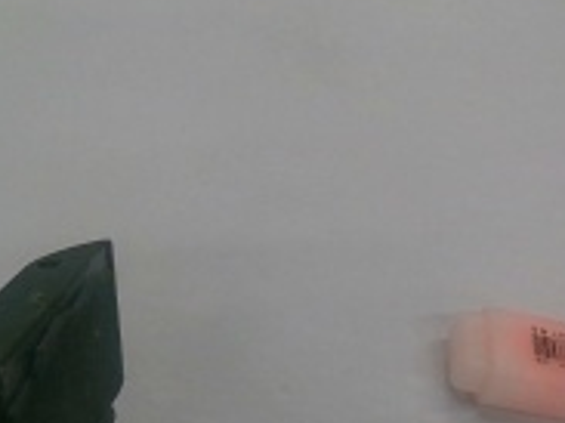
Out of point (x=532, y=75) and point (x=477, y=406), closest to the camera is point (x=477, y=406).
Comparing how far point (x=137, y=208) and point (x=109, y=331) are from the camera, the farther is point (x=137, y=208).
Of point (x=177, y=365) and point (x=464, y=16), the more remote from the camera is point (x=464, y=16).
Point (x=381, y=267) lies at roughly 0.19 m from the camera.
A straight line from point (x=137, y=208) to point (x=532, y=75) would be 0.17 m long.
